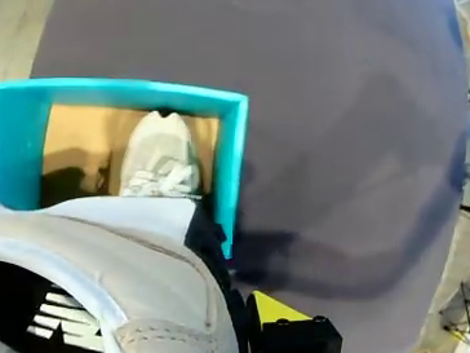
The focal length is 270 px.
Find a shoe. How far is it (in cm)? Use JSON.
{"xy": [159, 168], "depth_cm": 31.3}
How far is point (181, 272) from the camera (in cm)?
7.7
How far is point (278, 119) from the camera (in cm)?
41.9
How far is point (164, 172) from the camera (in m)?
0.313
